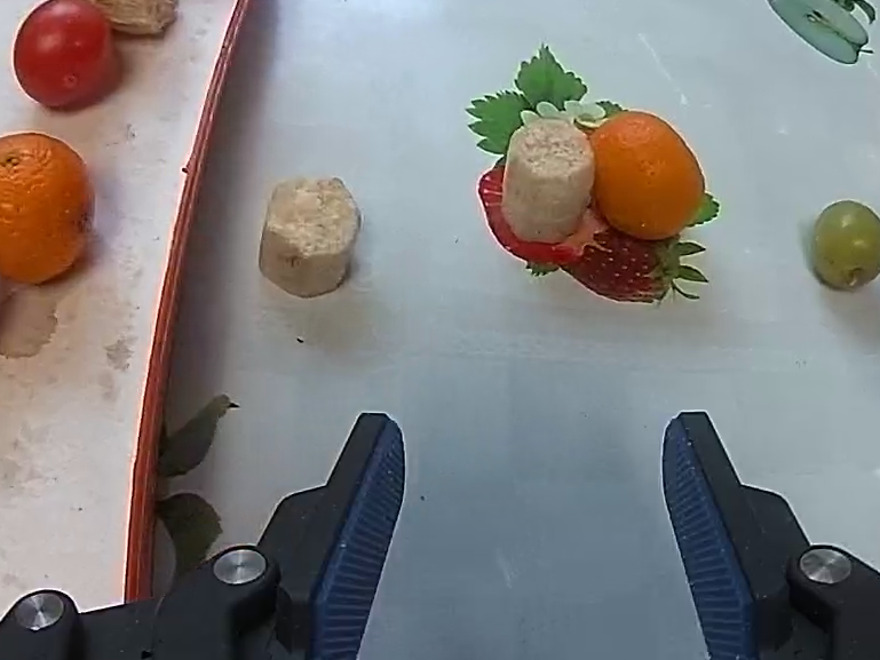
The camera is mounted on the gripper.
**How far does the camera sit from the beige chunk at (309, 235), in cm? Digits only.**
15.6

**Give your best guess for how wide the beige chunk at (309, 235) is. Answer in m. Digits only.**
0.022

